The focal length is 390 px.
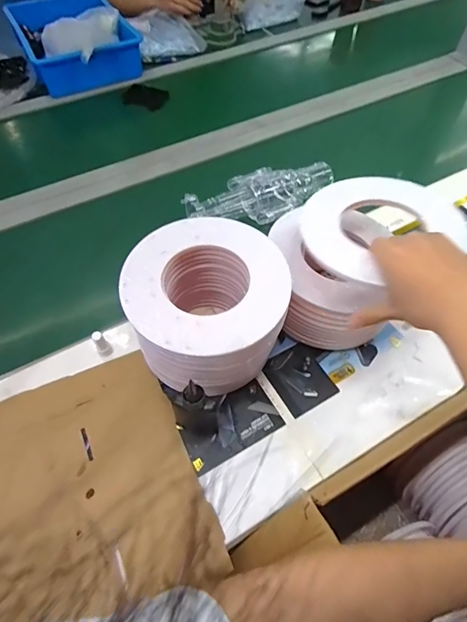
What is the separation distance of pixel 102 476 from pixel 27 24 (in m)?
1.165

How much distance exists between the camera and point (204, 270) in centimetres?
54.6

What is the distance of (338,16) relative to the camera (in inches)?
48.61

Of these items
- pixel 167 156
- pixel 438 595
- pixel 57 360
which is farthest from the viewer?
pixel 167 156

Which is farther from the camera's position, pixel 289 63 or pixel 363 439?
pixel 289 63

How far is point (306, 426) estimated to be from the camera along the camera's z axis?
0.521 m

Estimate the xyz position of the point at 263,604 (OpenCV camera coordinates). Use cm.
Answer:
(2.9, 28.0, 37.2)

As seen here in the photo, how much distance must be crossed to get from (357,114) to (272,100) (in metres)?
0.548

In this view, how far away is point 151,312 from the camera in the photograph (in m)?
0.427

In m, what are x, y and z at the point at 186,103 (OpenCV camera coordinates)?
(-0.132, -0.582, 1.085)

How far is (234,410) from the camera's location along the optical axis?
0.539 m

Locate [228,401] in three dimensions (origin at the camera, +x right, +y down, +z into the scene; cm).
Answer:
(-0.7, 12.7, 54.5)

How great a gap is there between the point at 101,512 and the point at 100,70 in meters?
0.963

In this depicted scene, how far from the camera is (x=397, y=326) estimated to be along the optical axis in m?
0.608

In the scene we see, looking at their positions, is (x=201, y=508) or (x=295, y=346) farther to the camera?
(x=295, y=346)

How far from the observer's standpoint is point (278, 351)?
57.9 cm

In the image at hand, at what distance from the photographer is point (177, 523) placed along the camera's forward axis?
0.469 m

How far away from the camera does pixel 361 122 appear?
91.7 cm

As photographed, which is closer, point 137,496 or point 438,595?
point 438,595

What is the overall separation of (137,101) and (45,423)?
33.35 inches

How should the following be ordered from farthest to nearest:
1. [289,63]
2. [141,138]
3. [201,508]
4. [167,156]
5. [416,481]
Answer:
[289,63] > [141,138] > [167,156] > [416,481] > [201,508]

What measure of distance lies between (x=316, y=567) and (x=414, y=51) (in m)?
1.742

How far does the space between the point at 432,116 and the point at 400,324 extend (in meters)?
0.584
